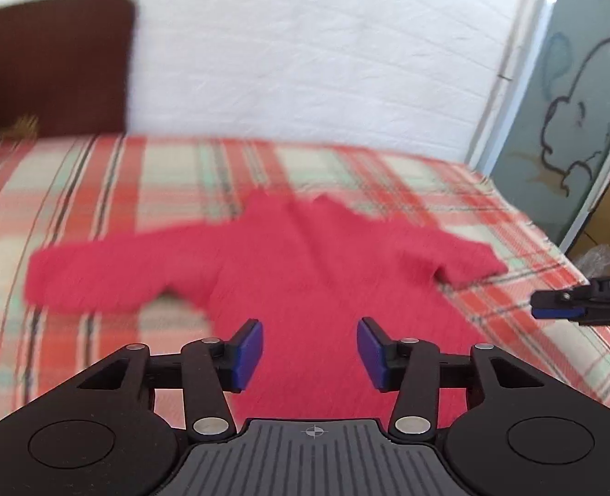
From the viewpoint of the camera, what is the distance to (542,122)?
0.797 metres

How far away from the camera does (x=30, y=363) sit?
181mm

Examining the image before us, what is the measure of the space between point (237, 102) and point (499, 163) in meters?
0.729

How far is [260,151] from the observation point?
52.0 cm

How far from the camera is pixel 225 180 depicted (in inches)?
17.28

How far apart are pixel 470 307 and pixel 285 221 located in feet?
0.737

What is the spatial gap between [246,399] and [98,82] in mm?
512

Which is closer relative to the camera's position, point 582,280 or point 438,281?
point 438,281

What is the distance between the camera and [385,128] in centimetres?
68.9

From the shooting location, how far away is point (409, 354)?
100 mm

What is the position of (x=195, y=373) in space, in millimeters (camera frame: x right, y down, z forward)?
(-28, 33, 82)

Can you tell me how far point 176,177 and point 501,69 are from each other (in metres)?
0.780

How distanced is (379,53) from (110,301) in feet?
1.997

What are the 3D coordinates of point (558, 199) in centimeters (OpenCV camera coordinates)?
(100.7, -18.9, 108.2)

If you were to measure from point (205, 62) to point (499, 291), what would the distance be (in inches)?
21.87

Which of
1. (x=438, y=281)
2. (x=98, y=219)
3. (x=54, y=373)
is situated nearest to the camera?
(x=54, y=373)

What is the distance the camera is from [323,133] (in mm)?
648

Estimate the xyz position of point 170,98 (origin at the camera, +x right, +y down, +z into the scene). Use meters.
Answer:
(-0.228, -0.250, 0.507)

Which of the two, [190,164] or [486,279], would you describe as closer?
[486,279]

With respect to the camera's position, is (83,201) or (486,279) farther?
(486,279)

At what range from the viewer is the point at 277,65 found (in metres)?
0.535

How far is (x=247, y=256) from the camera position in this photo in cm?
31.0

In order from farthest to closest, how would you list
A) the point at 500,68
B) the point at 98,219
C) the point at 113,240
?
the point at 500,68, the point at 98,219, the point at 113,240
